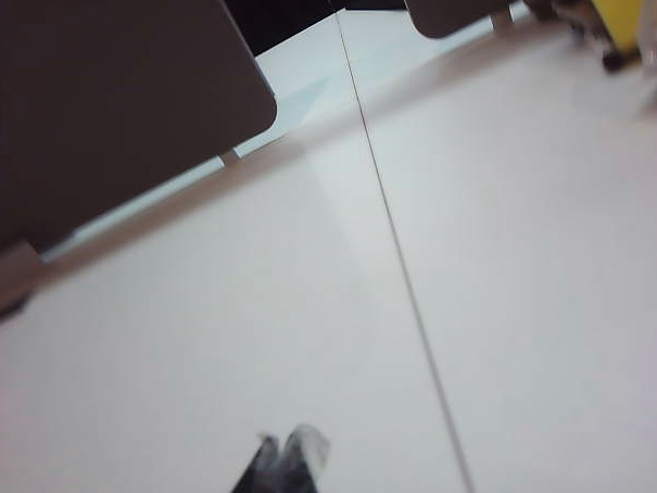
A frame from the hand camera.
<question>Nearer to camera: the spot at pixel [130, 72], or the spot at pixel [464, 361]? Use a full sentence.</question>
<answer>In this photo, of the spot at pixel [130, 72] and the spot at pixel [464, 361], the one closer to the camera is the spot at pixel [464, 361].</answer>
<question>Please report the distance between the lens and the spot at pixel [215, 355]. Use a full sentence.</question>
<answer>The estimated depth of the spot at pixel [215, 355] from the camera is 37.2 centimetres.</answer>
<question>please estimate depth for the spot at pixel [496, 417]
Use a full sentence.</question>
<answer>The depth of the spot at pixel [496, 417] is 22.4 centimetres.</answer>
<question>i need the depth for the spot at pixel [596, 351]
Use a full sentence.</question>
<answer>Along the camera's viewing axis, the spot at pixel [596, 351] is 22.5 centimetres out.</answer>
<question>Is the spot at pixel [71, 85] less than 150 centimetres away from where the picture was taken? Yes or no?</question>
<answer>Yes.</answer>
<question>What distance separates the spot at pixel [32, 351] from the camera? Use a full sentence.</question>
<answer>Along the camera's viewing axis, the spot at pixel [32, 351] is 55.3 centimetres out.</answer>
